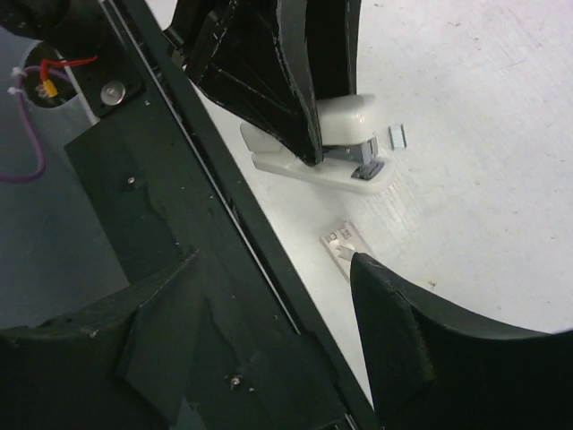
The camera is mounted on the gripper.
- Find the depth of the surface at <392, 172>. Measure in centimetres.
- 20.2 centimeters
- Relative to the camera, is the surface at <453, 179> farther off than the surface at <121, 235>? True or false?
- false
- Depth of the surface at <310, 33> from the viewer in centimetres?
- 18.5 centimeters
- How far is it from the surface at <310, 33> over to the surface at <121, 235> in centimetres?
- 30.7 centimeters
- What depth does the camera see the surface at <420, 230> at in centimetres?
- 33.7 centimeters
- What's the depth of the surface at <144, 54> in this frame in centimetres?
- 41.5 centimeters
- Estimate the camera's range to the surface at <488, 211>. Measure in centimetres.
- 32.8 centimeters
